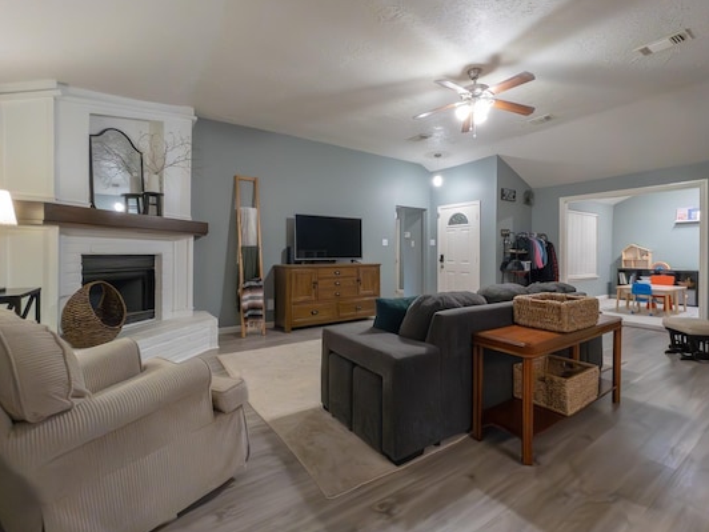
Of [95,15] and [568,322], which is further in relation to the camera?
[95,15]

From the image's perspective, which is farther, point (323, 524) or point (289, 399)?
point (289, 399)

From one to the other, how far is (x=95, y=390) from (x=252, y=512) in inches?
34.0

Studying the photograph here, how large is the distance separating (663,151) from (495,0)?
12.9 ft

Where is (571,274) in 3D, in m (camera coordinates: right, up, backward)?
(4.47, -0.16, -6.76)

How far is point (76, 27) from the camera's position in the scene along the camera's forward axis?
8.45 ft

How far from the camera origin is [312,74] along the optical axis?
3198 mm

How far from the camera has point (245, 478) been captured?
183cm

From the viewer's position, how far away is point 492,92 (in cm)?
284

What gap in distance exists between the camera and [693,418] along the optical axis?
2.18 m

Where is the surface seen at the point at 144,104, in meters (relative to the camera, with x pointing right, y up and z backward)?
(-2.23, 1.75, -3.87)

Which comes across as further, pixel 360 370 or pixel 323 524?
pixel 360 370

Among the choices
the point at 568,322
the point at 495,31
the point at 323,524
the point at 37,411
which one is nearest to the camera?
the point at 37,411

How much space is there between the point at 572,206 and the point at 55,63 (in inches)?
314

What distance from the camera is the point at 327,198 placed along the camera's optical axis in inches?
217

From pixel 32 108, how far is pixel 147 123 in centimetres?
92

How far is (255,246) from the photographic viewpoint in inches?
190

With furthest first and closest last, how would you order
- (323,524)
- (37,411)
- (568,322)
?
(568,322) → (323,524) → (37,411)

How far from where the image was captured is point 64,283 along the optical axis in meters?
3.41

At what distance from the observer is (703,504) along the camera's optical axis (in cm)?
145

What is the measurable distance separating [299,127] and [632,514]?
479cm

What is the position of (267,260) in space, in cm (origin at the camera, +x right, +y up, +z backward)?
(-121, 9, -507)

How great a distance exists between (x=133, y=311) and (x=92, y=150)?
170 cm
